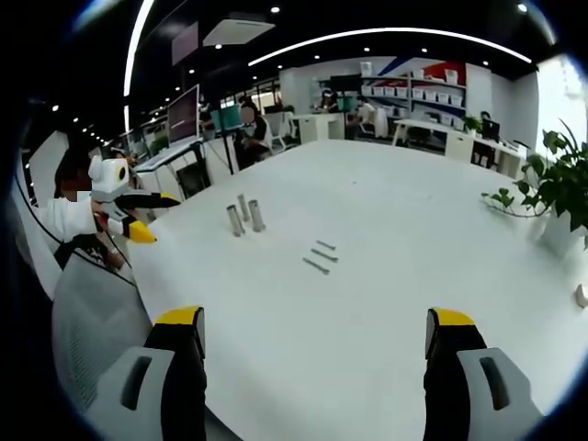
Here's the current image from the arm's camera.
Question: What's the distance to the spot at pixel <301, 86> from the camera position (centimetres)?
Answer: 494.5 cm.

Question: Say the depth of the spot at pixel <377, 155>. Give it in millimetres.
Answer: 772 mm.

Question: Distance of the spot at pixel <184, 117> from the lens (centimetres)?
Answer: 65.2 cm.

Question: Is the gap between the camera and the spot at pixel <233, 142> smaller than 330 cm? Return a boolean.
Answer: True

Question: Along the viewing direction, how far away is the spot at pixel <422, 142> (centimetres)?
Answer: 321.2 cm.

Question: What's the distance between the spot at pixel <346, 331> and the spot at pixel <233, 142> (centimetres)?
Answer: 250.3 cm.

